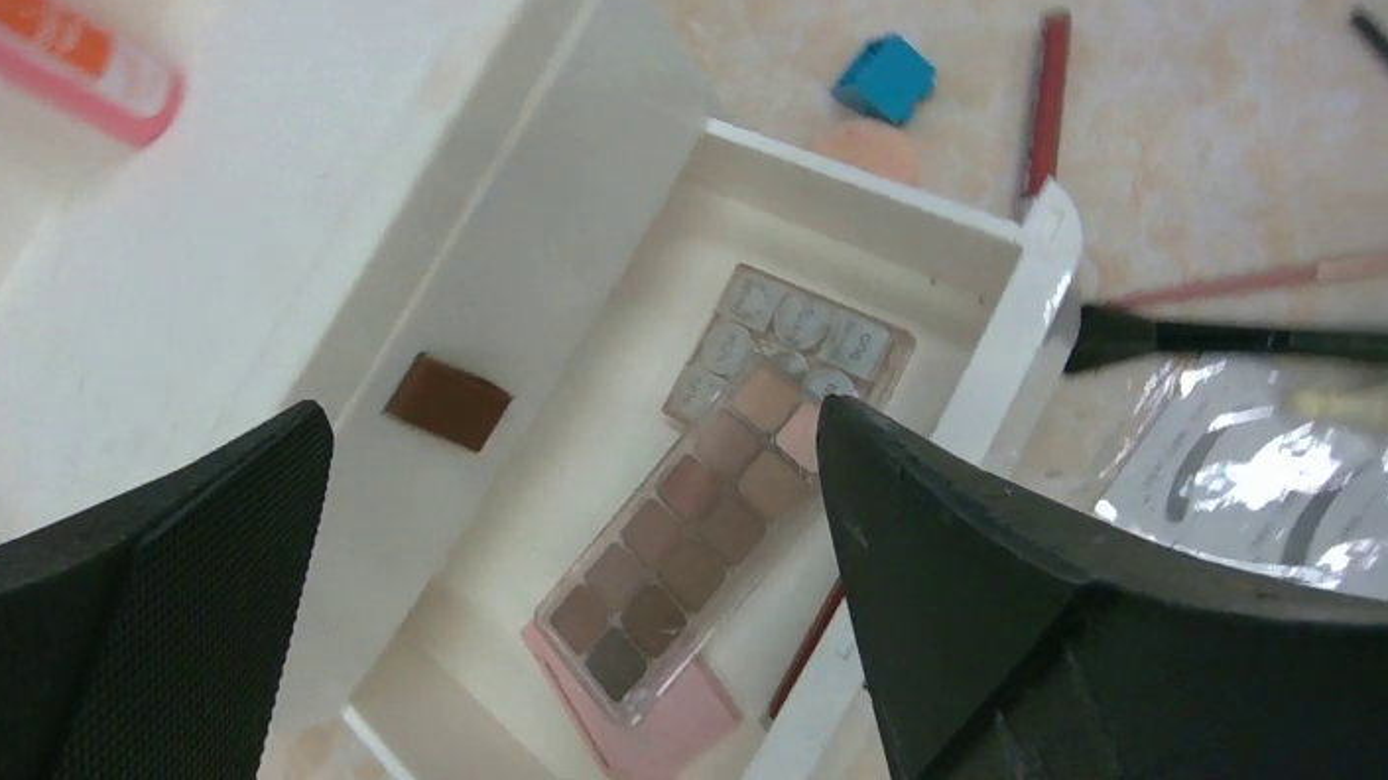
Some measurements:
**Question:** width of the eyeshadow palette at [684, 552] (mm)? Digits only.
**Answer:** 52

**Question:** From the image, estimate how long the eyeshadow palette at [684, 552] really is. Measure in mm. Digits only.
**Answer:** 130

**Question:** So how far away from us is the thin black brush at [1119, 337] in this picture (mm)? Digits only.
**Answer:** 329

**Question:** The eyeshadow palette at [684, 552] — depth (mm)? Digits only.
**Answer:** 296

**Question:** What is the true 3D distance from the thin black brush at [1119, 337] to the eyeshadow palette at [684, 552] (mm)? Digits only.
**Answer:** 192

